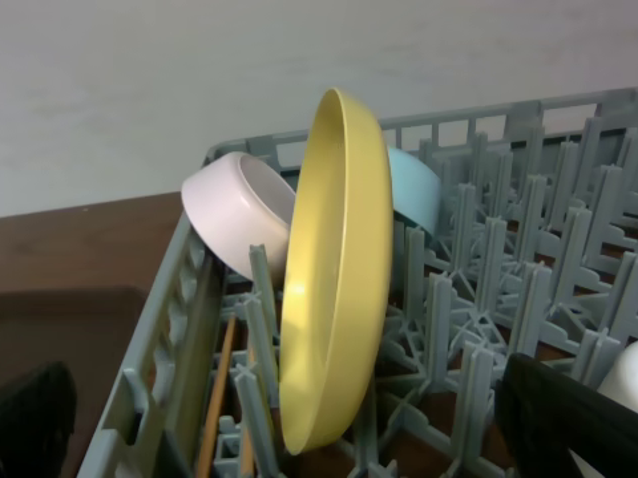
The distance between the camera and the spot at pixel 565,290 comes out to 323 millimeters.
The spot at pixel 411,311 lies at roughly 324 millimeters from the camera.
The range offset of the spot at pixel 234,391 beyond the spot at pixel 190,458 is 54 millimeters.
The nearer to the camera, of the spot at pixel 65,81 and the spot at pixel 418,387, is the spot at pixel 418,387.
